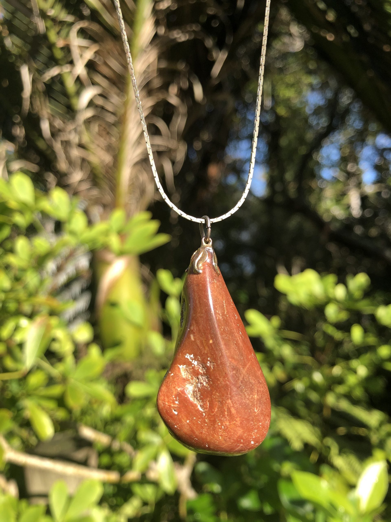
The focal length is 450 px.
Prompt: Roughly how long would you say the green leaf located at x=36, y=340 is? Measure in inches. Round it. Tell me briefly.
Response: 2in end to end.

Prompt: is the green leaf located at x=36, y=340 thinner than 0.4in across
Answer yes or no.
Response: no

Prompt: For this image, determine the depth of the green leaf located at x=36, y=340. Measure in inches. Round it. Tell me briefly.
Response: About 16in from the camera.

